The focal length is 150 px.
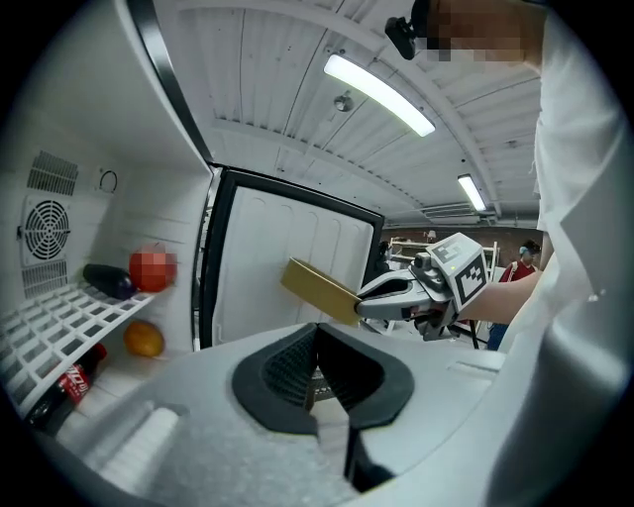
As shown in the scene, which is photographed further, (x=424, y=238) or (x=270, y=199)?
(x=424, y=238)

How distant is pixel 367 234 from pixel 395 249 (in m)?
4.590

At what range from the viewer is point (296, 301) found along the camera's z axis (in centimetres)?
33.4

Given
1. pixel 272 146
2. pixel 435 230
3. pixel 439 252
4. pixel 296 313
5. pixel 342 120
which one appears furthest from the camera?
pixel 435 230

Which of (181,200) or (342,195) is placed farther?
(342,195)

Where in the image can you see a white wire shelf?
[59,318]

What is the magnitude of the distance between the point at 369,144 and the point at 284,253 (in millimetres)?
2585

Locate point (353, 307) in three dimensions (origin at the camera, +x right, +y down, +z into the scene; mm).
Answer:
(54, 84, 211)

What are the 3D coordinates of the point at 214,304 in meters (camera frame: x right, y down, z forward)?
(-0.212, 0.111, 0.267)

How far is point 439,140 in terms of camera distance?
55.80 inches

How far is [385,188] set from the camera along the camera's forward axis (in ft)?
10.048

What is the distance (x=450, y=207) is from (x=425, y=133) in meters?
2.723

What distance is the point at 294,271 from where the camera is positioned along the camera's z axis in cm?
22.7

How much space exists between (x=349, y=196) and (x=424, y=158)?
2.415m

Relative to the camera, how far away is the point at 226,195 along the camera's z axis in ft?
0.854

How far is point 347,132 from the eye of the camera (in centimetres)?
187.9

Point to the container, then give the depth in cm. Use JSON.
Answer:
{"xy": [319, 291], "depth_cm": 21.8}

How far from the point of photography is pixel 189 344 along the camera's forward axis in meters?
0.248

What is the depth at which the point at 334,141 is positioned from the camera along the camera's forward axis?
84.46 inches
